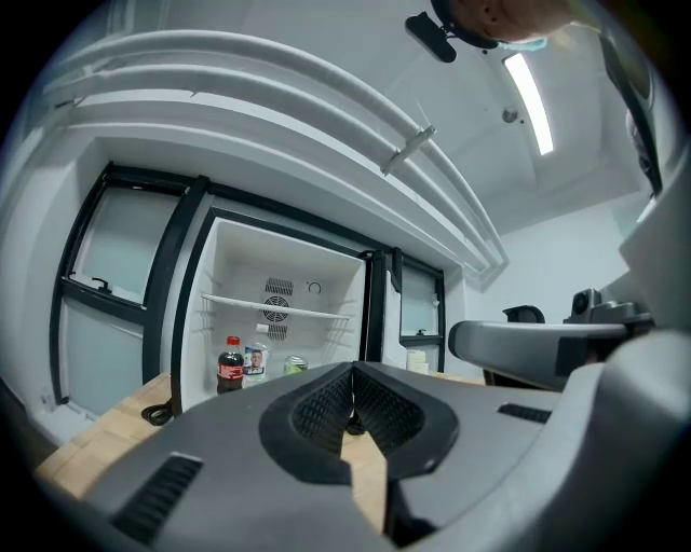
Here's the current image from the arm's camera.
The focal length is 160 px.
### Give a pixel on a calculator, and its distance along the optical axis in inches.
I can't find the calculator in this picture.

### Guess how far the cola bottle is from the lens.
11.3 in

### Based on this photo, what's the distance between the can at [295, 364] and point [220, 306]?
10.4 in

